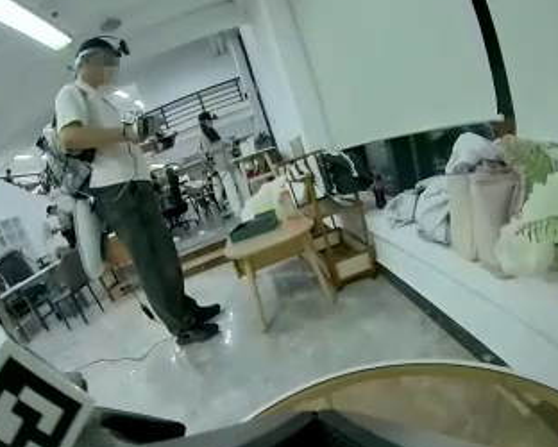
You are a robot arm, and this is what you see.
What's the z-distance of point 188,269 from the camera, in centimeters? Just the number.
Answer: 314.2
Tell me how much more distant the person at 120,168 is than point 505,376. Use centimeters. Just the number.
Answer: 104.2
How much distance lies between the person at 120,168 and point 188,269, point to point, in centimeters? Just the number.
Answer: 203.5
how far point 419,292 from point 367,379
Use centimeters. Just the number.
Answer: 88.7
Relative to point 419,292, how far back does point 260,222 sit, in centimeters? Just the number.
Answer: 57.9
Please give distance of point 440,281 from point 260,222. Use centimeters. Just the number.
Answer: 108.8
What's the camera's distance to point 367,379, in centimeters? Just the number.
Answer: 36.5
